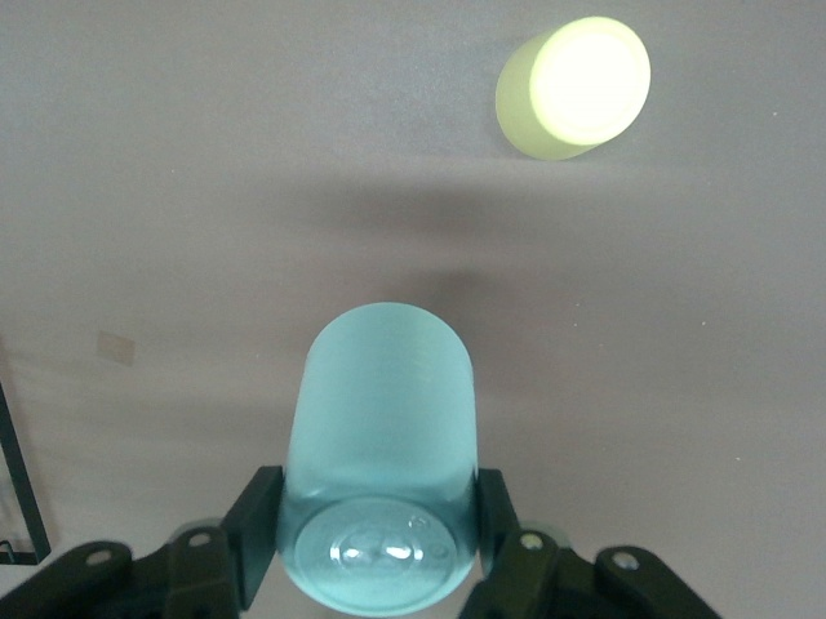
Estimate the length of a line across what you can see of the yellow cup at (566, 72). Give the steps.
Actual size ~ 5.8 cm
Opposite edges: (547, 33), (600, 144)
Size in the image = sqrt((600 - 547)**2 + (144 - 33)**2) = 123 px
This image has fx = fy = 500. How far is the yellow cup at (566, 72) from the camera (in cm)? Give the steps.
Distance from the camera = focal length * actual size / size in the image = 500 * 5.8 / 123 = 23.6 cm
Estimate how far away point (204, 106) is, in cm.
32.8
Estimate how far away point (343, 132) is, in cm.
32.7
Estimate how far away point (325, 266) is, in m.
0.357
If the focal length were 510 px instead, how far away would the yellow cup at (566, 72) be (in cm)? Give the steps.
Distance from the camera = focal length * actual size / size in the image = 510 * 5.8 / 123 = 24.0 cm
